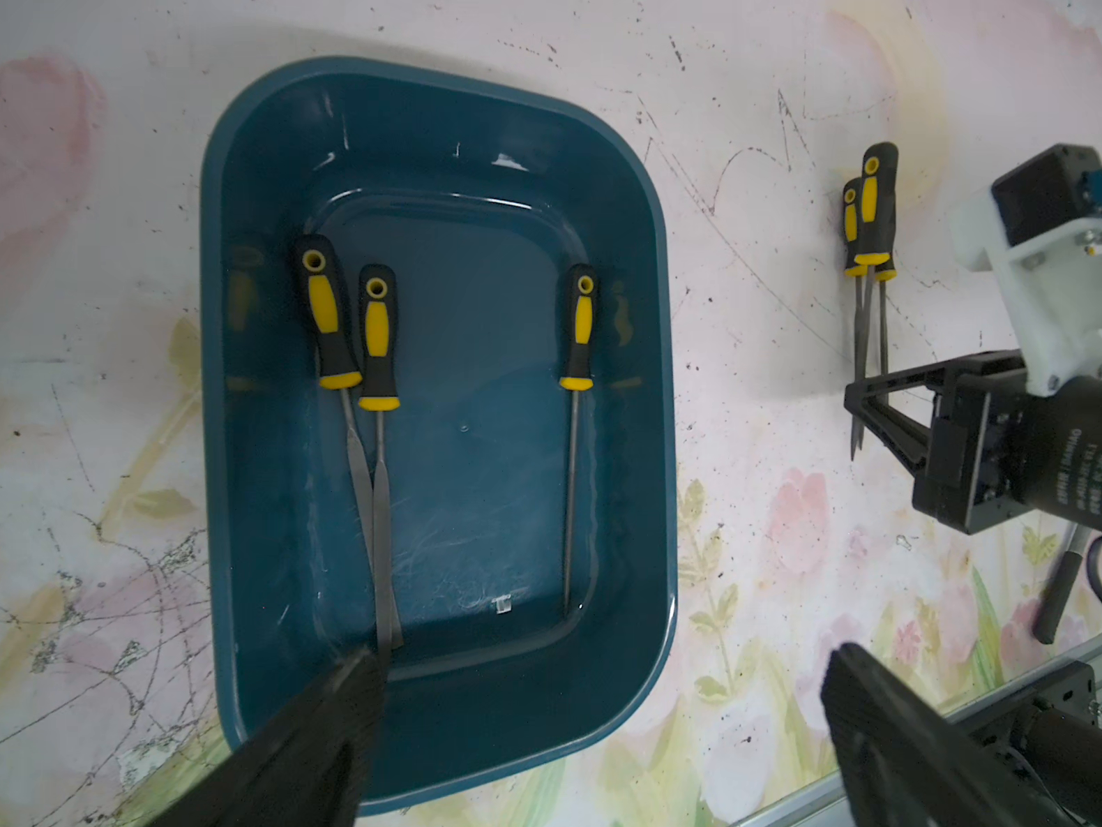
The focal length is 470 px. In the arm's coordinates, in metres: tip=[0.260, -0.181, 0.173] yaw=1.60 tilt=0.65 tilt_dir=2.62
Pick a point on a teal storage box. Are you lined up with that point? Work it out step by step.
Teal storage box: at (453, 179)
Spot straight below the gripper: (490, 535)
Error right in the image: about -0.023 m
Error up in the image: about 0.162 m
Image right, in the arm's axes = (cos(yaw), sin(yaw)) = (cos(1.60), sin(1.60)) = (-0.029, 1.000)
Image up, in the arm's axes = (-sin(yaw), cos(yaw)) = (-1.000, -0.029)
Move = error right * image right + error up * image up = -0.023 * (-0.029, 1.000) + 0.162 * (-1.000, -0.029) = (-0.161, -0.028) m
Goal = tip + move = (0.260, -0.181) + (-0.161, -0.028) = (0.099, -0.209) m
Distance to move = sqrt((-0.161)^2 + (-0.028)^2) = 0.163 m
Lined up (within 0.02 m)? 0.163 >= 0.02, so no
